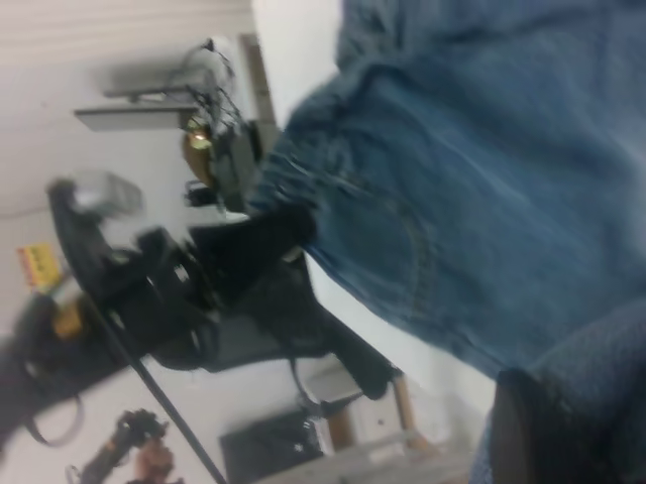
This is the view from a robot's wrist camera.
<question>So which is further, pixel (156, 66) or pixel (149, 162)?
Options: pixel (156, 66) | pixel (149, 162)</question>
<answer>pixel (149, 162)</answer>
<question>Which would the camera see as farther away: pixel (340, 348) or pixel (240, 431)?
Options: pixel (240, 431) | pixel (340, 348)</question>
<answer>pixel (240, 431)</answer>
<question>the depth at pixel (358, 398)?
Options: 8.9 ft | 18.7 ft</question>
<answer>8.9 ft</answer>
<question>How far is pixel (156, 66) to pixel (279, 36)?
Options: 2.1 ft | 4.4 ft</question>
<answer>4.4 ft</answer>
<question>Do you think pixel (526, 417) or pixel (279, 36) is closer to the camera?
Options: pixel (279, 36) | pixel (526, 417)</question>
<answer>pixel (526, 417)</answer>
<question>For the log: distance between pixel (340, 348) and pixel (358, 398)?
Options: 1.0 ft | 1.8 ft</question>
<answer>1.8 ft</answer>
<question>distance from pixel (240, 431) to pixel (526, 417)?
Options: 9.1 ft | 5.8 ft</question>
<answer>9.1 ft</answer>
